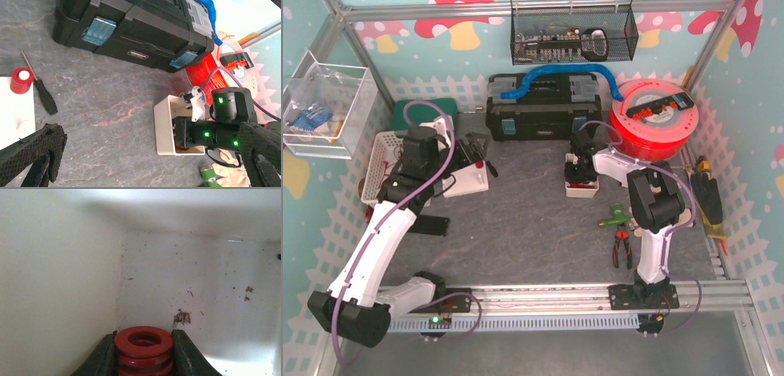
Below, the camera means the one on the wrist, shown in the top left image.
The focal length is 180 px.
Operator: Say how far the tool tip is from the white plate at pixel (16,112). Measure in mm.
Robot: Roughly 324 millimetres.
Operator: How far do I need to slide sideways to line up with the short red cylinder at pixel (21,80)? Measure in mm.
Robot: Left by 214 millimetres.
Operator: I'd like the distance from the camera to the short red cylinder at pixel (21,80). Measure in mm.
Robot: Roughly 292 millimetres.
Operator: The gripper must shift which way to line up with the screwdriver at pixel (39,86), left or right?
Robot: Left.
